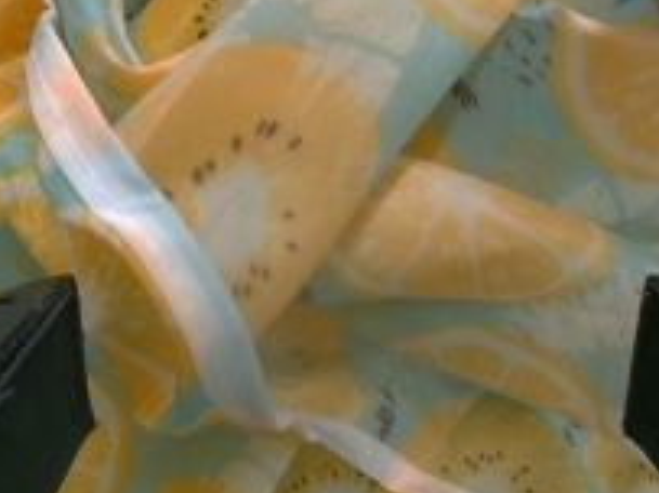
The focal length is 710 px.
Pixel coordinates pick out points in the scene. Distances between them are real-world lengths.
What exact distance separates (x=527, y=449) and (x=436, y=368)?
0.096 feet

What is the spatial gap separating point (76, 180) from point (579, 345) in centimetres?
8.9

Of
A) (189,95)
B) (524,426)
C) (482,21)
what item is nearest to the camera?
(189,95)

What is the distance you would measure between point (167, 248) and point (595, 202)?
8.7cm

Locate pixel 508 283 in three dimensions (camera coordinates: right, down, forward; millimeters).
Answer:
(33, 7, 133)

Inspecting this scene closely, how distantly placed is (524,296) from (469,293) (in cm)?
1.1

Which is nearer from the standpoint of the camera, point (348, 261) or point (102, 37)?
point (102, 37)

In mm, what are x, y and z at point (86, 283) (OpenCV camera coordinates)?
(-34, 5, 95)

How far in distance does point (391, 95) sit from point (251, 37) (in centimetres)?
3.1

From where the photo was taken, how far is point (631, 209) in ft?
0.450

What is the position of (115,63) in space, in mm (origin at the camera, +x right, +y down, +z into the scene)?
(-30, -26, 97)

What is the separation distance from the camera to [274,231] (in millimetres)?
117

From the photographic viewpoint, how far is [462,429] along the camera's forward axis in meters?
0.143

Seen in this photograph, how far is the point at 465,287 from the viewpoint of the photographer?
0.133m

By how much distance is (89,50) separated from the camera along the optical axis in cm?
9.8

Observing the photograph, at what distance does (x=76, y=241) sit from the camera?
9.2cm

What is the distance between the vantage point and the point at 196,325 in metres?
0.088

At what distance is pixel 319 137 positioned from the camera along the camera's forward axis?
4.63 inches

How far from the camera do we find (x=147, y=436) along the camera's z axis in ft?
0.378

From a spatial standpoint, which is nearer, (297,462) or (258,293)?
(258,293)

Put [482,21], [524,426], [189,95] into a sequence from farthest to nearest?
[524,426] → [482,21] → [189,95]

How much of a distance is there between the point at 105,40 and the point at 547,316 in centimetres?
8.4

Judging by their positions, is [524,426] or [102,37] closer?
[102,37]
